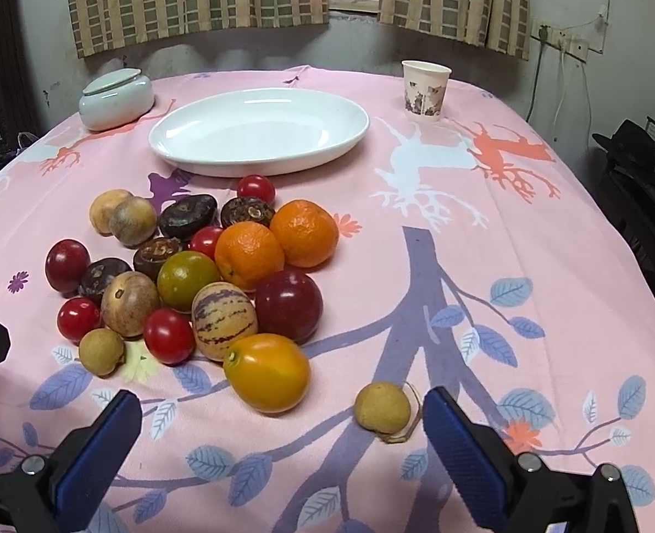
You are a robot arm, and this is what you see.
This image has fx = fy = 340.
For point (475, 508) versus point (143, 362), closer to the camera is point (475, 508).
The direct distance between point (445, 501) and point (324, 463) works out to 0.065 m.
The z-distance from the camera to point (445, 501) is 0.129 m.
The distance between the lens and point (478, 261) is 0.247 m.
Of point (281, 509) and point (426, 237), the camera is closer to point (281, 509).
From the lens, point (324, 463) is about 0.144 m away.
